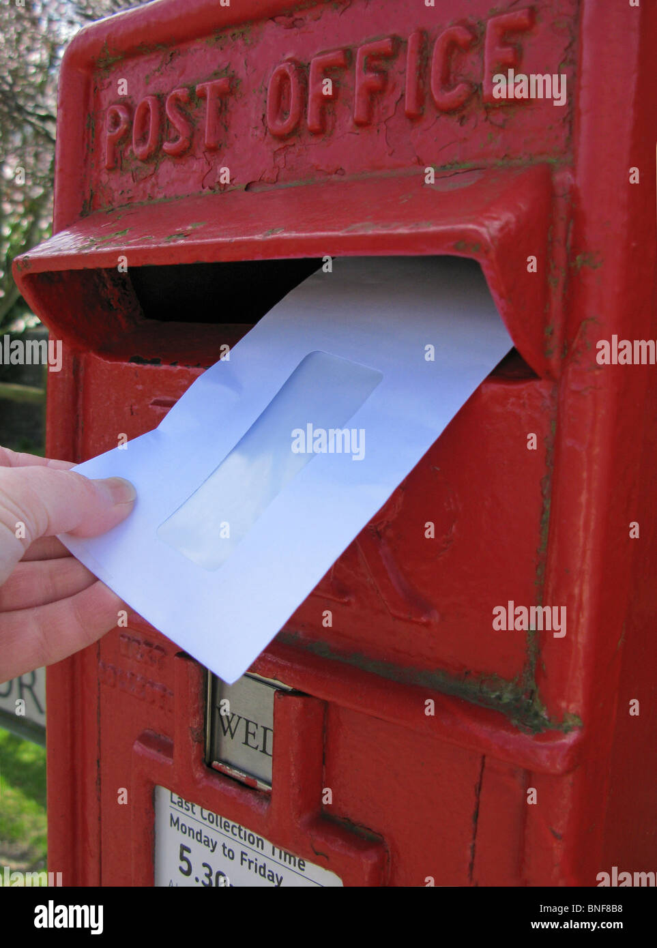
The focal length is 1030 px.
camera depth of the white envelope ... 36.7 cm.
